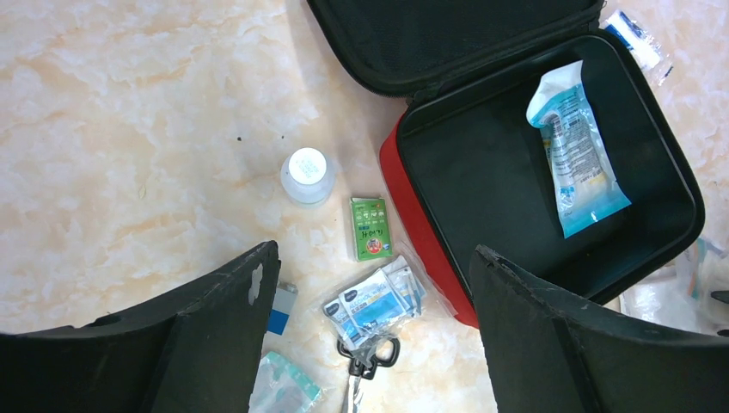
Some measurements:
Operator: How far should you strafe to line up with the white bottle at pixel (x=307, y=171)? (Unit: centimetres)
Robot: 4.8 cm to the left
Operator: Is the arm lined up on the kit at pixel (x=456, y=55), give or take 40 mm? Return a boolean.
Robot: false
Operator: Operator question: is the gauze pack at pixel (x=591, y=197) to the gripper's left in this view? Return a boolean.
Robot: false
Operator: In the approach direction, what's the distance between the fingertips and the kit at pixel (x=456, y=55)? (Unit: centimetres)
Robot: 22.4 cm
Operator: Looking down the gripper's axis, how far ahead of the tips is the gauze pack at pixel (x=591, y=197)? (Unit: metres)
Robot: 0.187 m
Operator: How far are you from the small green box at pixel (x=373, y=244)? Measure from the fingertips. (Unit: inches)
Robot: 8.6 in
